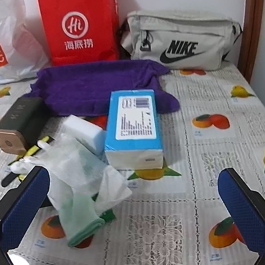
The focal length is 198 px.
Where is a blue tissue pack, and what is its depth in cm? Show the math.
Pixel: (133, 129)
Opposite edges: (106, 131), (160, 129)
Apparent size = √((160 - 106)² + (131 - 129)²) = 54 px
Actual size ≈ 9.0 cm
Depth = focal length × actual size / apparent size = 198 × 9.0 / 54 = 33.0 cm
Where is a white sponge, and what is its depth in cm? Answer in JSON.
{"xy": [83, 130], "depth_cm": 34.0}
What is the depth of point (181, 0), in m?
0.606
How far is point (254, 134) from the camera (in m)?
0.372
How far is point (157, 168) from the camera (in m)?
0.325
